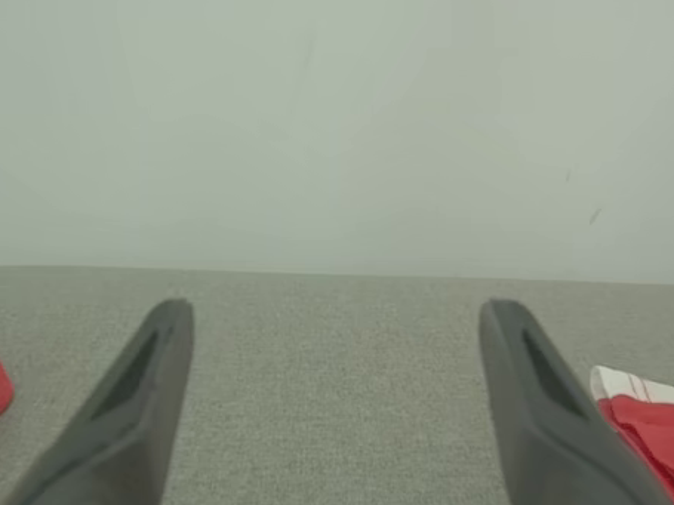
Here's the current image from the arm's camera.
Input: How far does the camera sit from point 76,372?
Output: 34.7 centimetres
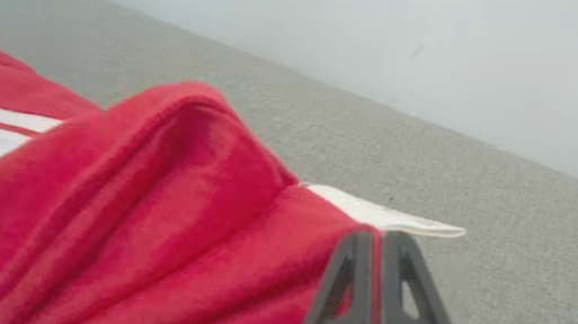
Input: How far does the camera sit from point 121,170?
Output: 13.9 centimetres
